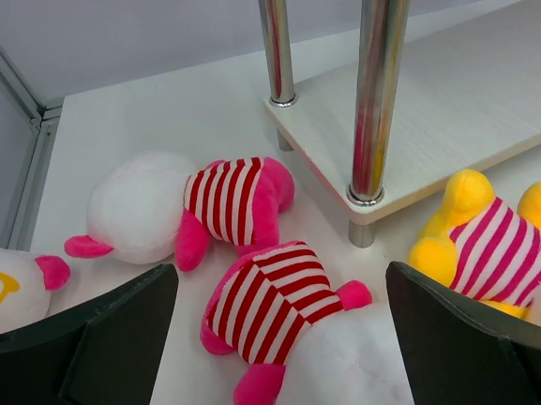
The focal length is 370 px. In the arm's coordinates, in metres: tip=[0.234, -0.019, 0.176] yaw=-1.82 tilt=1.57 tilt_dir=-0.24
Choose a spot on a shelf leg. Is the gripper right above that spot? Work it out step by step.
Shelf leg: at (382, 16)
Spot straight below the gripper: (300, 356)
Error right in the picture: about 0.056 m
Error up in the picture: about 0.120 m
Picture right, in the arm's axes = (cos(yaw), sin(yaw)) = (cos(-1.82), sin(-1.82)) = (-0.247, -0.969)
Picture up, in the arm's axes = (-sin(yaw), cos(yaw)) = (0.969, -0.247)
Move = error right * picture right + error up * picture up = 0.056 * (-0.247, -0.969) + 0.120 * (0.969, -0.247) = (0.102, -0.084) m
Goal = tip + move = (0.234, -0.019) + (0.102, -0.084) = (0.336, -0.103) m
Distance to move = sqrt(0.102^2 + (-0.084)^2) = 0.132 m
Lined up (within 0.02 m)? 0.132 >= 0.02, so no
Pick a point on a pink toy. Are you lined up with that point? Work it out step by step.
Pink toy: at (142, 220)
Spot straight below the gripper: (300, 356)
Error right in the picture: about -0.130 m
Error up in the picture: about 0.119 m
Picture right, in the arm's axes = (cos(yaw), sin(yaw)) = (cos(-1.82), sin(-1.82)) = (-0.247, -0.969)
Picture up, in the arm's axes = (-sin(yaw), cos(yaw)) = (0.969, -0.247)
Move = error right * picture right + error up * picture up = -0.130 * (-0.247, -0.969) + 0.119 * (0.969, -0.247) = (0.147, 0.097) m
Goal = tip + move = (0.234, -0.019) + (0.147, 0.097) = (0.381, 0.078) m
Distance to move = sqrt(0.147^2 + 0.097^2) = 0.176 m
Lined up (within 0.02 m)? 0.176 >= 0.02, so no
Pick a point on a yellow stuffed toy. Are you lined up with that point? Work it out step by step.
Yellow stuffed toy: at (486, 250)
Spot straight below the gripper: (300, 356)
Error right in the picture: about 0.132 m
Error up in the picture: about 0.073 m
Picture right, in the arm's axes = (cos(yaw), sin(yaw)) = (cos(-1.82), sin(-1.82)) = (-0.247, -0.969)
Picture up, in the arm's axes = (-sin(yaw), cos(yaw)) = (0.969, -0.247)
Move = error right * picture right + error up * picture up = 0.132 * (-0.247, -0.969) + 0.073 * (0.969, -0.247) = (0.038, -0.146) m
Goal = tip + move = (0.234, -0.019) + (0.038, -0.146) = (0.272, -0.165) m
Distance to move = sqrt(0.038^2 + (-0.146)^2) = 0.151 m
Lined up (within 0.02 m)? 0.151 >= 0.02, so no
